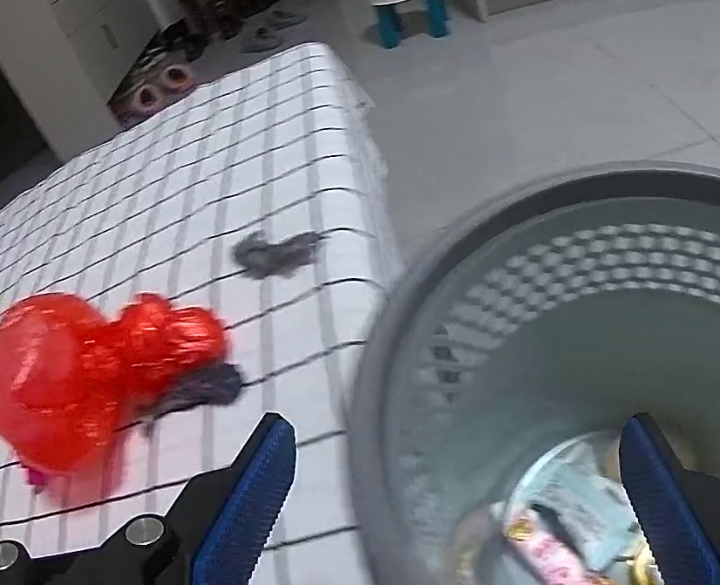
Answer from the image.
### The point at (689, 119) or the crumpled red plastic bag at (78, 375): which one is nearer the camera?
The crumpled red plastic bag at (78, 375)

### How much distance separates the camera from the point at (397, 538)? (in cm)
About 17.5 centimetres

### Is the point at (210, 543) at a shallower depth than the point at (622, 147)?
Yes

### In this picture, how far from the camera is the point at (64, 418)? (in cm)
About 23.8 centimetres

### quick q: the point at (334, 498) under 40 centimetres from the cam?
Yes

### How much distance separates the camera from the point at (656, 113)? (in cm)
About 98.8 centimetres

